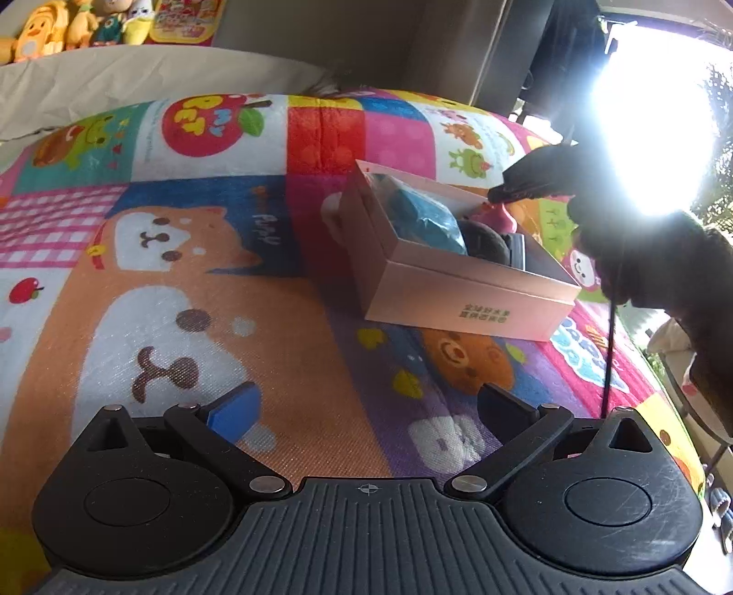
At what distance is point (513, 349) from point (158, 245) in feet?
1.055

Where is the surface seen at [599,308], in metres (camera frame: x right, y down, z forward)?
(0.390, 0.011, 0.484)

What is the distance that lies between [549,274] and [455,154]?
237mm

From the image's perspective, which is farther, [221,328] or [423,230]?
[423,230]

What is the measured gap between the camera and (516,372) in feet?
0.856

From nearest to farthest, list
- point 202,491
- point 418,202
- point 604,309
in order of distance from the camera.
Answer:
point 202,491, point 418,202, point 604,309

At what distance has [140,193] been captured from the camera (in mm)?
310

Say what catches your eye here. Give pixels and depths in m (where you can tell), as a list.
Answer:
- pink open box (463, 293): 0.252 m
- bright window (655, 114)
- cartoon play mat (228, 274): 0.248 m

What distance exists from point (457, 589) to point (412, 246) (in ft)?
0.667

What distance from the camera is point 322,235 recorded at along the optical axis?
34.8cm

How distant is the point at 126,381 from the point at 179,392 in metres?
0.031

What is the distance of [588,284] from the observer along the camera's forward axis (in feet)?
1.705

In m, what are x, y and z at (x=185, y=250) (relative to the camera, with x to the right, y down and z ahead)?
(-0.151, -0.043, 0.253)

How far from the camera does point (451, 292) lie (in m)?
0.250

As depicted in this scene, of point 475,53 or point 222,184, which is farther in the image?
point 475,53

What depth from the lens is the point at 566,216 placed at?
0.529m

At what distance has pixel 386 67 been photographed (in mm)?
990

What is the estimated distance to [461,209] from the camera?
1.387ft
